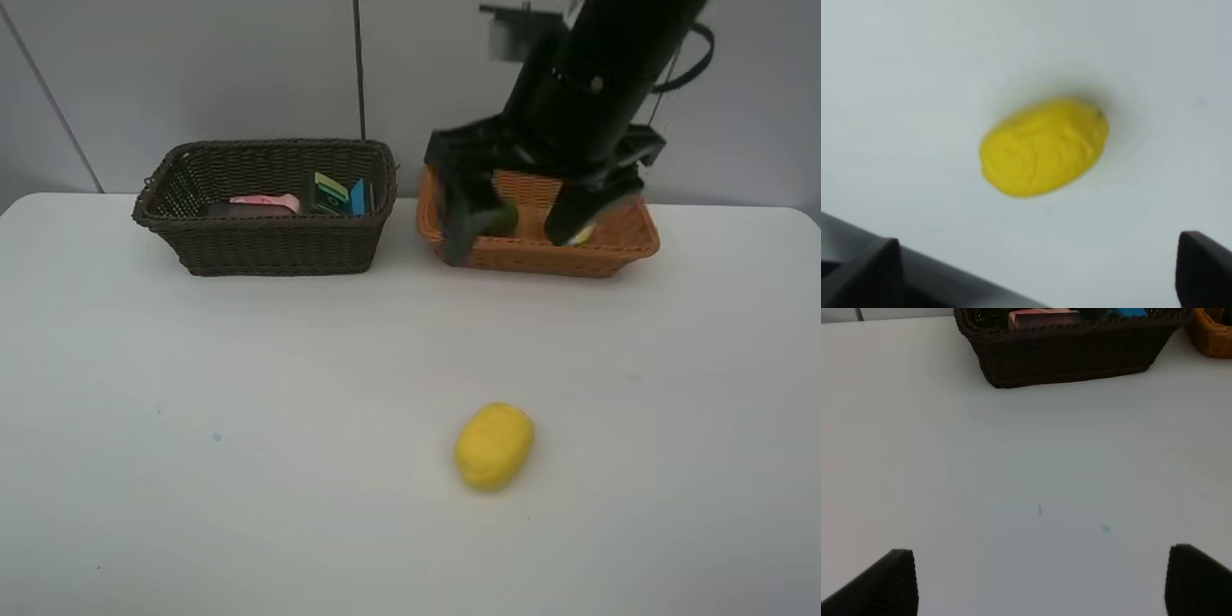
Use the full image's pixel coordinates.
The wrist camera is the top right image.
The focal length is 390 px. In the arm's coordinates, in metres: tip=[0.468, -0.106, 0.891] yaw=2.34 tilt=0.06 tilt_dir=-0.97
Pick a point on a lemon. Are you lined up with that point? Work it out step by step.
Lemon: at (1044, 148)
Spot straight below the gripper: (1044, 144)
Gap right in the image ≈ -0.001 m
Gap up in the image ≈ -0.002 m
Image right, in the arm's axes = (cos(yaw), sin(yaw)) = (cos(2.34), sin(2.34)) = (-0.696, 0.718)
Image up, in the arm's axes = (-sin(yaw), cos(yaw)) = (-0.718, -0.696)
Move = gap right × image right + gap up × image up = -0.001 × (-0.696, 0.718) + (-0.002) × (-0.718, -0.696) = (0.002, 0.001) m
New position = tip + move = (0.468, -0.106) + (0.002, 0.001) = (0.470, -0.105) m
Length of the move = √(0.002² + 0.001²) = 0.002 m
Lined up (within 0.02 m)? 0.002 < 0.02, so yes
